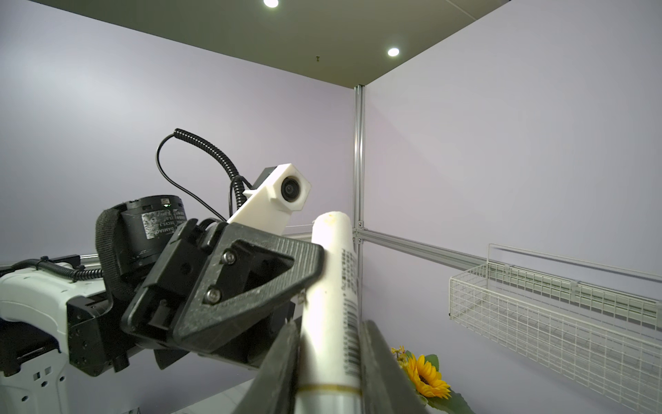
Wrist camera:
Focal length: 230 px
Which way should a virtual pan shift the view, left or right, so that the sunflower bouquet drifts toward the edge?

left

Should a rope on the sunflower bouquet be pulled rightwards to centre it in the frame?

no

